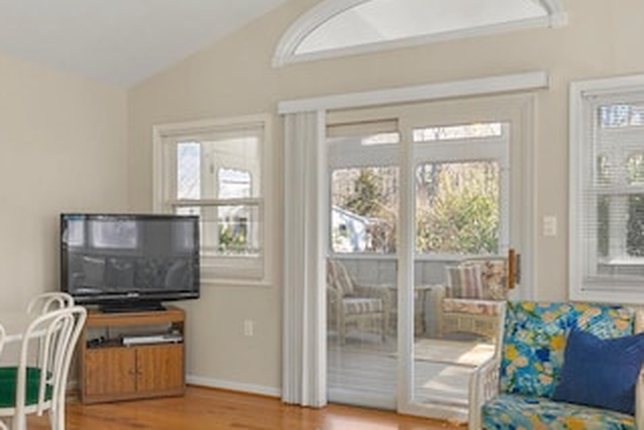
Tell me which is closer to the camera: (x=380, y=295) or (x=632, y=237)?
(x=632, y=237)

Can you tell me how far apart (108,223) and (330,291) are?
5.97ft

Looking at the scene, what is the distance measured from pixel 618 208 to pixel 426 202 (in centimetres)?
116

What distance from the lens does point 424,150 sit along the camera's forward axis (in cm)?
452

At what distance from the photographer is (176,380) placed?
189 inches

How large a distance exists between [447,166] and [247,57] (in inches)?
72.6

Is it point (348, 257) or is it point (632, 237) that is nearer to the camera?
point (632, 237)

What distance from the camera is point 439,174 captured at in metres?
4.48

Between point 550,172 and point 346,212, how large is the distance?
144cm

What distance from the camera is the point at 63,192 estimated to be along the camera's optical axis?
190 inches

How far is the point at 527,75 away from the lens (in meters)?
4.14

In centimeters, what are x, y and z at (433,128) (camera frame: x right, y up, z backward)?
(75, 60, -450)

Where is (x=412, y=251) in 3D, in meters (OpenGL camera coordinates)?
(0.62, -0.26, -4.53)

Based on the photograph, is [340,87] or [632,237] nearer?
[632,237]

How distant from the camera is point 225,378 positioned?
5068 millimetres

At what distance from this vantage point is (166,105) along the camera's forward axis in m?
5.32

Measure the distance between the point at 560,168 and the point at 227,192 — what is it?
99.1 inches

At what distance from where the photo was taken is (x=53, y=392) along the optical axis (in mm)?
2975

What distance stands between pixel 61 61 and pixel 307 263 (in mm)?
2474

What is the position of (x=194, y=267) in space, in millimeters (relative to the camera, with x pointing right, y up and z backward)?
(-1060, -435, -5035)

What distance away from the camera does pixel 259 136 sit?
503 centimetres
